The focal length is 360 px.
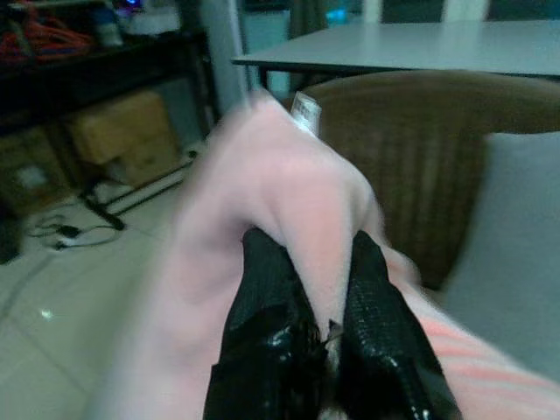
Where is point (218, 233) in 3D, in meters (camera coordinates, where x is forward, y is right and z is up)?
(0.109, -0.019, -0.008)

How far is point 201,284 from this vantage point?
11.9 cm

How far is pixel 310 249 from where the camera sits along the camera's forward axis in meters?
0.067

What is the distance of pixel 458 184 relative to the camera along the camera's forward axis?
592 mm

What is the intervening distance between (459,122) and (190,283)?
0.598 meters

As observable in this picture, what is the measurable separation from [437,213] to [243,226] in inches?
23.24

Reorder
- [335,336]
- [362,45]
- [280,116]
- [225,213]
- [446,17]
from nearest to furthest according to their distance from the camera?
[335,336]
[225,213]
[280,116]
[362,45]
[446,17]

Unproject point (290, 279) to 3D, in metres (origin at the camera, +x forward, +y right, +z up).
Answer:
(0.064, 0.002, -0.013)

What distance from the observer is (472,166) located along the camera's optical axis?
22.76 inches

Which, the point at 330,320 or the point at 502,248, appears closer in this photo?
the point at 330,320

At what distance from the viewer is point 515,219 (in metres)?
0.426

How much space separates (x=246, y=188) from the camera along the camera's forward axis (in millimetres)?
92

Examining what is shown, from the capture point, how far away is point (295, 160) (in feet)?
0.287

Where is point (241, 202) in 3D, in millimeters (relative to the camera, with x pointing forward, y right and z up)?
(93, -10, 1)

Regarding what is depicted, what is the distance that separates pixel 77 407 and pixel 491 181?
1.092 metres

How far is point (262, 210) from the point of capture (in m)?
0.082

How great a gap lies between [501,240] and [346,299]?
1.477ft

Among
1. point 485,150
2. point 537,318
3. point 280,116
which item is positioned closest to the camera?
point 280,116

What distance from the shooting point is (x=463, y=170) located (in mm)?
586

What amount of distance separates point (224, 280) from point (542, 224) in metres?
0.424

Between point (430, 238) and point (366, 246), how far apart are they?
613 millimetres

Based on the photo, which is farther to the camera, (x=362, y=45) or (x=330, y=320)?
(x=362, y=45)

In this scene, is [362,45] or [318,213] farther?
[362,45]
